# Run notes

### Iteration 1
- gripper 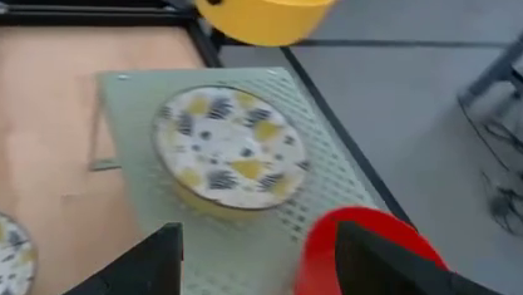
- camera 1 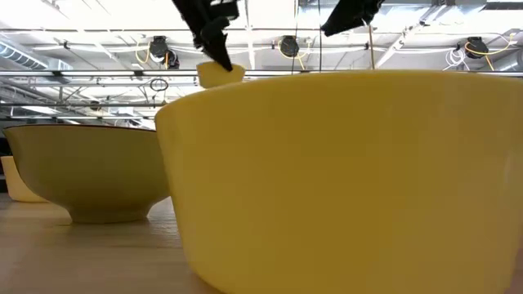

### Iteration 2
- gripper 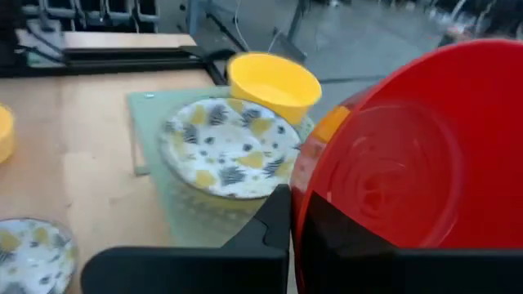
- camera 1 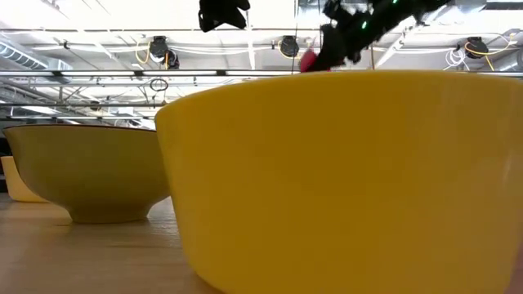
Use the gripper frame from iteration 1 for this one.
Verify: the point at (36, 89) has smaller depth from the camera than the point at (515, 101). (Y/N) Y
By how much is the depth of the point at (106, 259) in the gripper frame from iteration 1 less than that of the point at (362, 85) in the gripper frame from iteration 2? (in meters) 2.42
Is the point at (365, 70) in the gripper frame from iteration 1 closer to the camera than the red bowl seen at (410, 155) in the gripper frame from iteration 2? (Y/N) N
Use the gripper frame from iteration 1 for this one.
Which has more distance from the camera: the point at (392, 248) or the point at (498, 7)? point at (498, 7)
